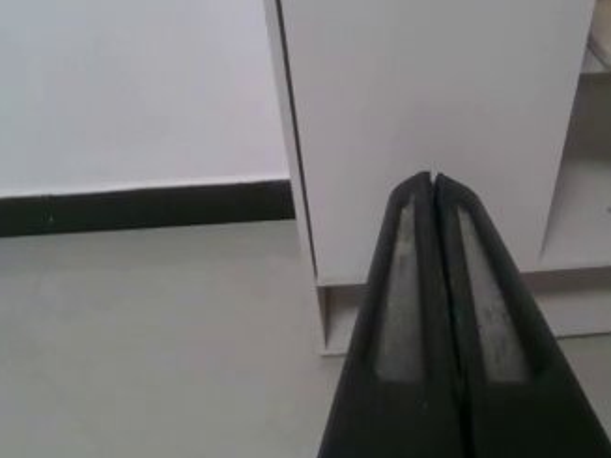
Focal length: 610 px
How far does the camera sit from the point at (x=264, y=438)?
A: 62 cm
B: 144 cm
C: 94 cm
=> A
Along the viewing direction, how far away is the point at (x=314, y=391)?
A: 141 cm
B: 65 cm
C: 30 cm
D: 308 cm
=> B
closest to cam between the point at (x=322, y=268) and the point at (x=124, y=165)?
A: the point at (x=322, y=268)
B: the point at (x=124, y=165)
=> A
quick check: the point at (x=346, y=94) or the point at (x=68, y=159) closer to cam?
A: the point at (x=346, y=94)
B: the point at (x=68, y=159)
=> A
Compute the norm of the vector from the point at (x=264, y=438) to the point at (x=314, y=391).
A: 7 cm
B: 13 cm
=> A
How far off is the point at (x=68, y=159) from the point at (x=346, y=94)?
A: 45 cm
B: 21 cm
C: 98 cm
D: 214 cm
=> A
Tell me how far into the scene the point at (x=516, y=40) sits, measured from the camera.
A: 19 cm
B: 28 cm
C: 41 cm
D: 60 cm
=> C
